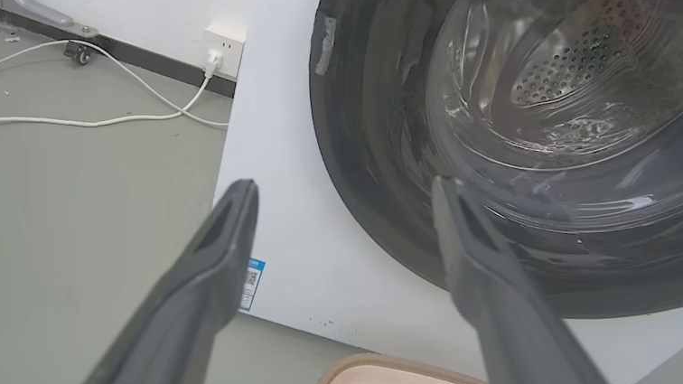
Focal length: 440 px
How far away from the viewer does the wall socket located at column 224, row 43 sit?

It's 103.6 centimeters away.

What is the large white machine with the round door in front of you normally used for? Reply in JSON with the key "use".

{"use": "washing clothes"}

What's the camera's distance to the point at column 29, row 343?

Approximately 56.1 centimeters.

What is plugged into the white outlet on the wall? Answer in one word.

Cable

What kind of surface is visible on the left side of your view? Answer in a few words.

A plain grey floor

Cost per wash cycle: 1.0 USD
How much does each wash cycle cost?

Each wash cycle costs 1.0 USD.

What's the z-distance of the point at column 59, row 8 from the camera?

Roughly 105.2 centimeters.

